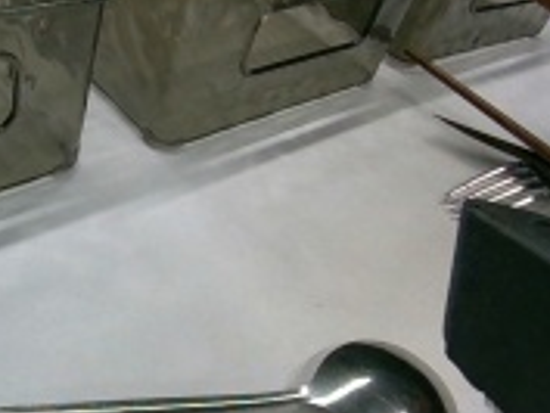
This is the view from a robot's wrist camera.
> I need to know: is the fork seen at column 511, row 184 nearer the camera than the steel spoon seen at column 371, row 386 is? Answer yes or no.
No.
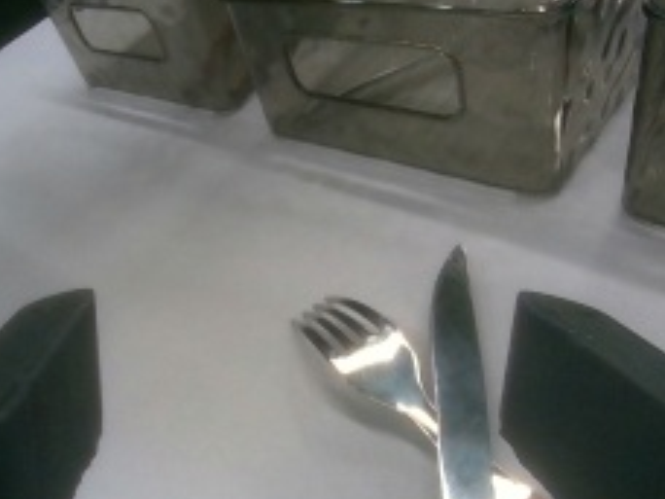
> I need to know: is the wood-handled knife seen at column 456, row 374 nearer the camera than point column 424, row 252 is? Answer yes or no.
Yes.
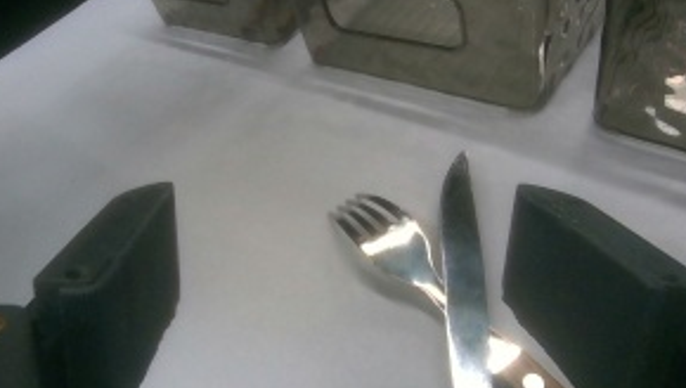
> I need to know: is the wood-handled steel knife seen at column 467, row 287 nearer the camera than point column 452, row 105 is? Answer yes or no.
Yes.
